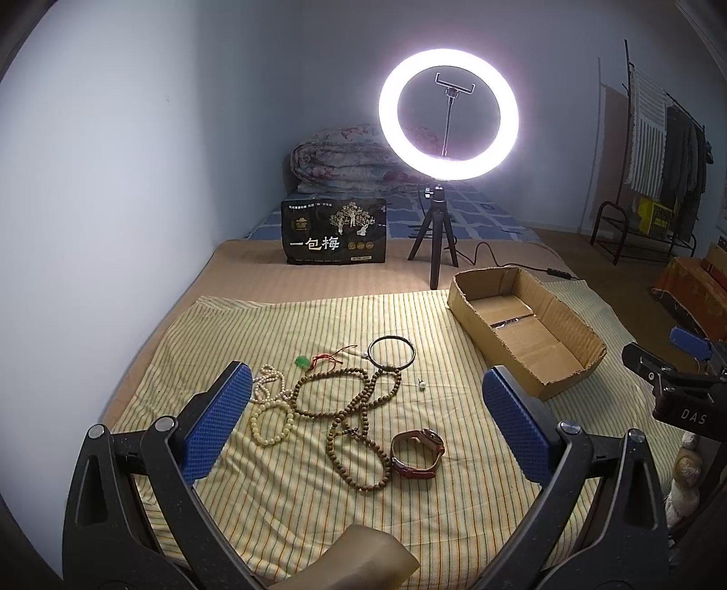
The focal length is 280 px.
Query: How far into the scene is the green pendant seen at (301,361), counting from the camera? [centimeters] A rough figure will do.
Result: 39 cm
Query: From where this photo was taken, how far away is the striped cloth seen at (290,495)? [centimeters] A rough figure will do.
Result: 22 cm
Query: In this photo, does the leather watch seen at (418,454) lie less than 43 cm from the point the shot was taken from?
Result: yes
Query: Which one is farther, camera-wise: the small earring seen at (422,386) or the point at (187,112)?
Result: the point at (187,112)
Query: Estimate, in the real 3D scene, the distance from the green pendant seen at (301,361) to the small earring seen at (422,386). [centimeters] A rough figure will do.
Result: 17 cm
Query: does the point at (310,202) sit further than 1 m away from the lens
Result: no
